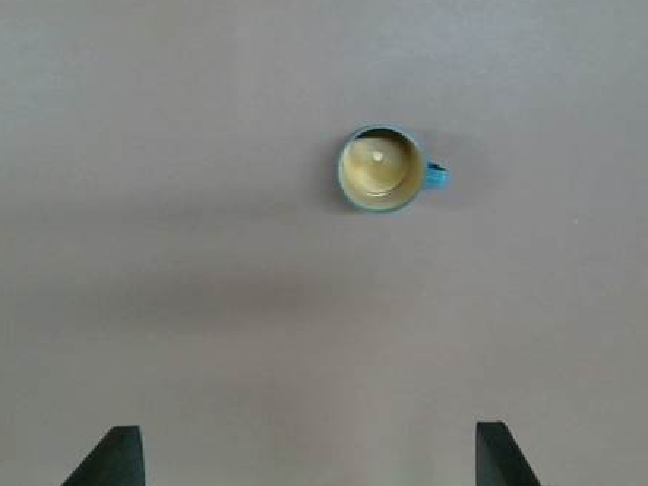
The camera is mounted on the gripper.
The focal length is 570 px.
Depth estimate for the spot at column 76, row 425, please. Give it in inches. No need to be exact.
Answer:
28 inches
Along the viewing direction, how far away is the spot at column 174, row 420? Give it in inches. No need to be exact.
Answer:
28 inches
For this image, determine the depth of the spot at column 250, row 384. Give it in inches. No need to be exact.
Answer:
27 inches
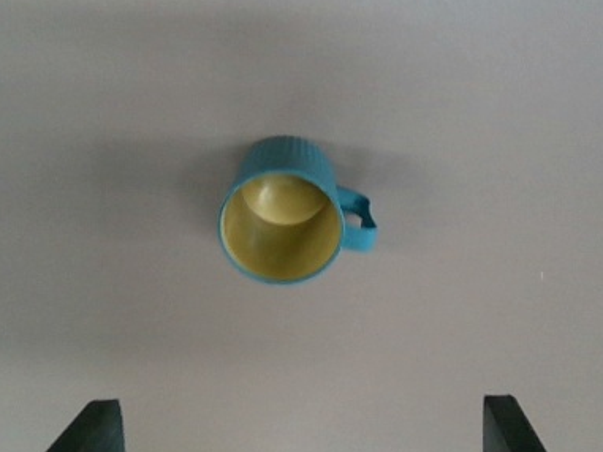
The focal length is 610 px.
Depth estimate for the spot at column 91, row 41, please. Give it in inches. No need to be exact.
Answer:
18 inches
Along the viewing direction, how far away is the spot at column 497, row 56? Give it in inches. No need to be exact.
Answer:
17 inches
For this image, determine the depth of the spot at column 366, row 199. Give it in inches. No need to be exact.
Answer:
19 inches
